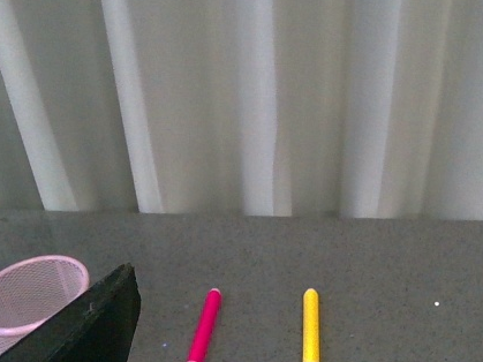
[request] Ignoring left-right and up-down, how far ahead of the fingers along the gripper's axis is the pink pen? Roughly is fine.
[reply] 23 cm
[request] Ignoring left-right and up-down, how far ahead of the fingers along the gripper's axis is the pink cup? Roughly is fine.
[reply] 22 cm
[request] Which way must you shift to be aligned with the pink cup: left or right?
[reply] left
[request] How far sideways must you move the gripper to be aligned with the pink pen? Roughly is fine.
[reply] left 9 cm
